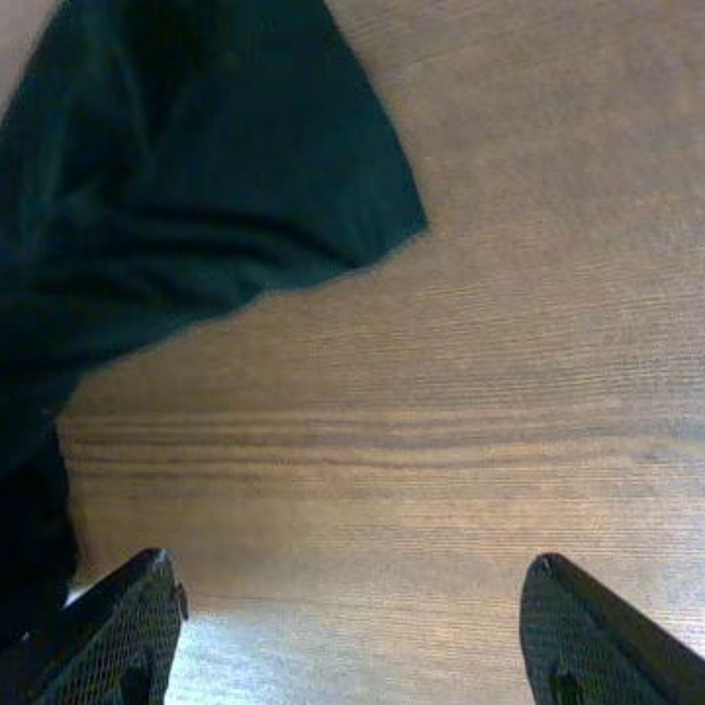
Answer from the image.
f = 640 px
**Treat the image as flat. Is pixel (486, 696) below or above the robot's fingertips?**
Below

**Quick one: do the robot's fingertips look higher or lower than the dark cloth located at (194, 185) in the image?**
Lower

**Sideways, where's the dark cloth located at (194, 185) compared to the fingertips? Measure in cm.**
Left: 8.1 cm

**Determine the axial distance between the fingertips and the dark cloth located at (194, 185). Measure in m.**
0.259 m

